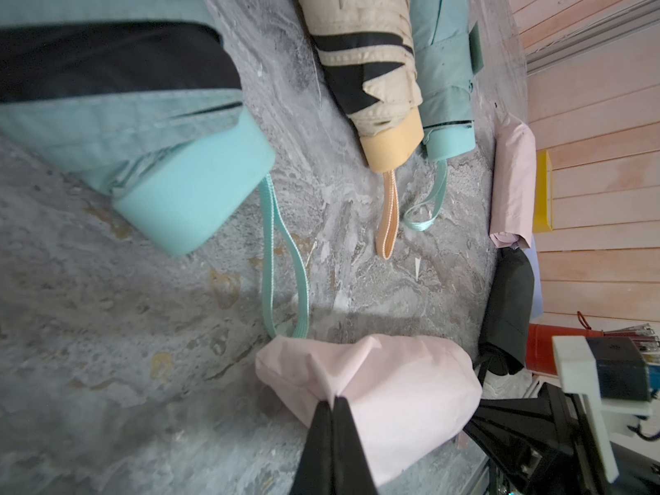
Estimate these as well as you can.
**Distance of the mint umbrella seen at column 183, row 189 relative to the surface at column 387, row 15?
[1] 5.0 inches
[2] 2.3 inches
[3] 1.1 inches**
1

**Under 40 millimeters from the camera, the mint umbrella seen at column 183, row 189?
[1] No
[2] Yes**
1

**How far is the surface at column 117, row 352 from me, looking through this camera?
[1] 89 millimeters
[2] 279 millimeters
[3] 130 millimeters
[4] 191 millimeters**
1

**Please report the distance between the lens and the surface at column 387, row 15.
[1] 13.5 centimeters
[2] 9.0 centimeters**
1

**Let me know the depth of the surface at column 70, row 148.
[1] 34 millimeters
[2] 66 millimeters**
2

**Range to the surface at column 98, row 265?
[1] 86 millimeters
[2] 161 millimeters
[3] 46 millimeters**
1

